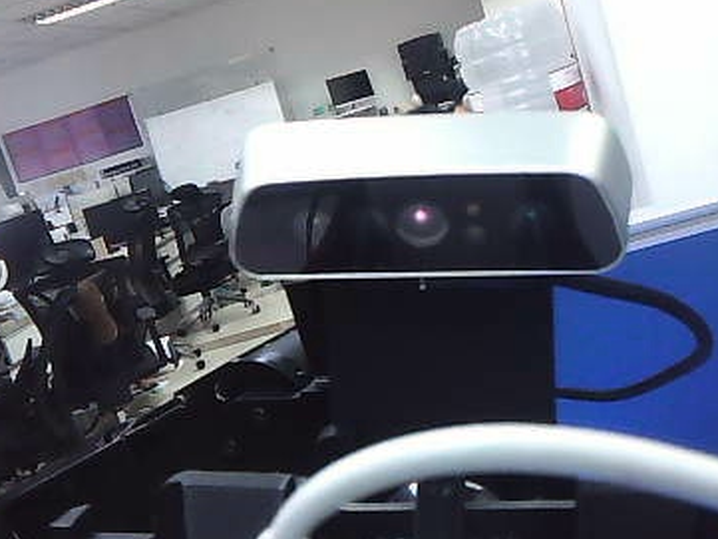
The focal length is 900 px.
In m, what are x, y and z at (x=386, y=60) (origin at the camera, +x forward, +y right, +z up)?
(6.646, 0.207, 1.552)

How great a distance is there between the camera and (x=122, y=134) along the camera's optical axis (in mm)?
6613

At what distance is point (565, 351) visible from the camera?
2.175 ft

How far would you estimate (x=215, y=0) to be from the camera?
6589mm

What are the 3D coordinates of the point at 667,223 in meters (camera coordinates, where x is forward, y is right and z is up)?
(0.651, 0.222, 0.033)

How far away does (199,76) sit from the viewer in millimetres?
6631

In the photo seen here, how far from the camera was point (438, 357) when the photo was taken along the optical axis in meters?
0.21

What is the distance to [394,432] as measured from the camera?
218 millimetres

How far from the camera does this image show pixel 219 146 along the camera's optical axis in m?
6.51

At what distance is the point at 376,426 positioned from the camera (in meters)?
0.22

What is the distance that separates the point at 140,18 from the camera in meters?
6.60
